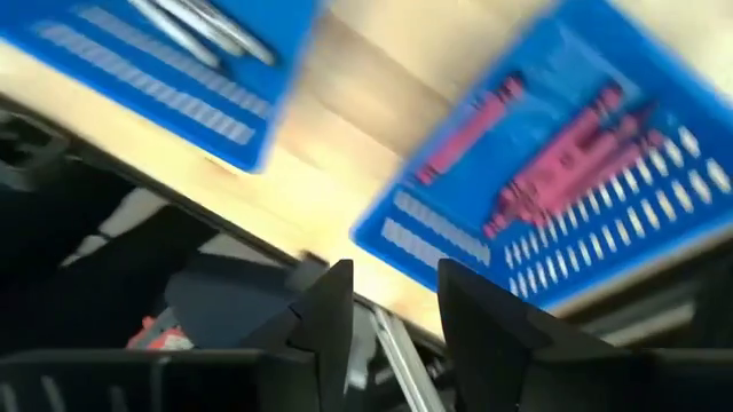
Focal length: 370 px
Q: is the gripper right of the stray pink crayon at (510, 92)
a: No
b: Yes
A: a
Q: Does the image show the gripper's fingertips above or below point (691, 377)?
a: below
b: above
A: b
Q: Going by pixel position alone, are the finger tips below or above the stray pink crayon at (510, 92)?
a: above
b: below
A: b
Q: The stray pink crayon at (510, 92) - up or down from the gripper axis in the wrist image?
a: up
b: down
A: a
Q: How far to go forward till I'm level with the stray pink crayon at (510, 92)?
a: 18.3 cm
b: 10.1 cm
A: b
